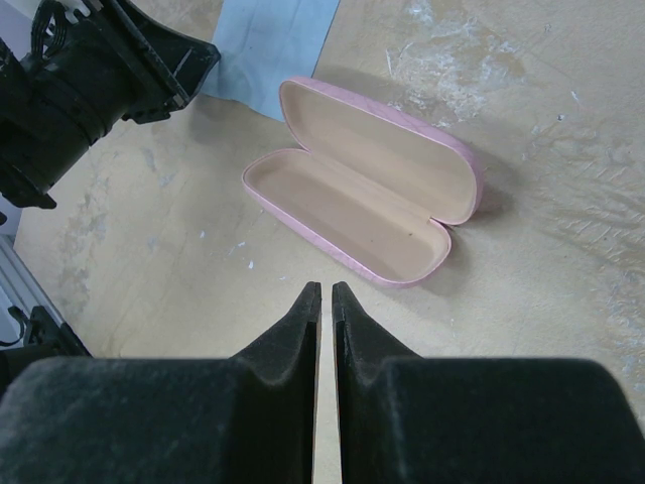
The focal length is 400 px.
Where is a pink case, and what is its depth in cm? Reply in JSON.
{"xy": [375, 180], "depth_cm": 28.0}
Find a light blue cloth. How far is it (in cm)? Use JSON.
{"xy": [269, 40], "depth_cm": 34.6}
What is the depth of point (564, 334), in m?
0.218
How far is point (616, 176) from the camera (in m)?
0.208
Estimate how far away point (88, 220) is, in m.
0.509
